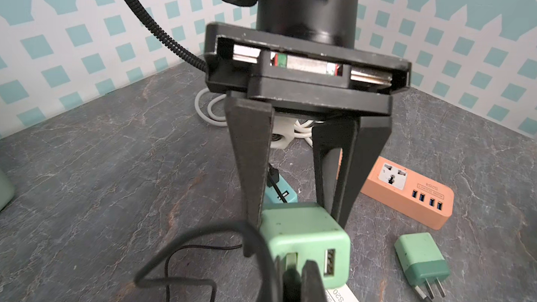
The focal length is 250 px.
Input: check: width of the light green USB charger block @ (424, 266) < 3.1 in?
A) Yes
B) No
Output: A)
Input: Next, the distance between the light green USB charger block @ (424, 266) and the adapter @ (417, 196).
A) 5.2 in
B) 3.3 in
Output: B)
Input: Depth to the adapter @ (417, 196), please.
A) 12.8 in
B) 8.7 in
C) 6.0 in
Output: A)
